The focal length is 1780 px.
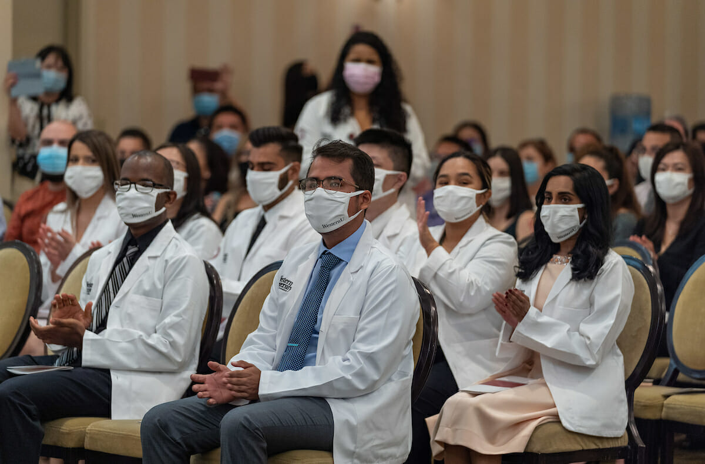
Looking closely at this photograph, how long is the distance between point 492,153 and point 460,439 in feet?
18.6

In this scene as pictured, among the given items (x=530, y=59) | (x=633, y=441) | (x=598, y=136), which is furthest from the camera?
(x=530, y=59)

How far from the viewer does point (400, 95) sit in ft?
36.3

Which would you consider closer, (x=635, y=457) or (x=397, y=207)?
(x=635, y=457)

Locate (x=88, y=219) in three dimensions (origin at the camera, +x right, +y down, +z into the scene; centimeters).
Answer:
(-145, -7, 977)

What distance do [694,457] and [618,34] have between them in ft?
42.0

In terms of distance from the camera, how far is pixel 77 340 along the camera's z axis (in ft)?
22.2

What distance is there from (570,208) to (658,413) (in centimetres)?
91

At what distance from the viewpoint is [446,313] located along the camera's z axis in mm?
7461

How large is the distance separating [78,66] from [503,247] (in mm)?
9262

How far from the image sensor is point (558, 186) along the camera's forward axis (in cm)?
689

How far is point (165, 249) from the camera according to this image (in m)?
7.08

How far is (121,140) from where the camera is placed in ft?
40.4

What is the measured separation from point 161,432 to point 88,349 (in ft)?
3.69

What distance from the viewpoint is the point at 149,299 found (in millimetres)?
6867

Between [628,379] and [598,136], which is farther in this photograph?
[598,136]

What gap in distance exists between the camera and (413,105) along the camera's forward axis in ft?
60.0

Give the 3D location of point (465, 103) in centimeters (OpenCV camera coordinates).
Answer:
(117, -134, 1862)

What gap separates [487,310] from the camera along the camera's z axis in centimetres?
746

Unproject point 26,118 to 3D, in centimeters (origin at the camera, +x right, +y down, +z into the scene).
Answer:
(-232, -81, 1271)

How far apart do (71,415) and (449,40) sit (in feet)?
40.1

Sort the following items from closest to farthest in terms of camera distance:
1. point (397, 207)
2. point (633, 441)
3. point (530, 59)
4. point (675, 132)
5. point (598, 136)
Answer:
point (633, 441), point (397, 207), point (675, 132), point (598, 136), point (530, 59)

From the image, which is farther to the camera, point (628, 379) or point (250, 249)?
point (250, 249)
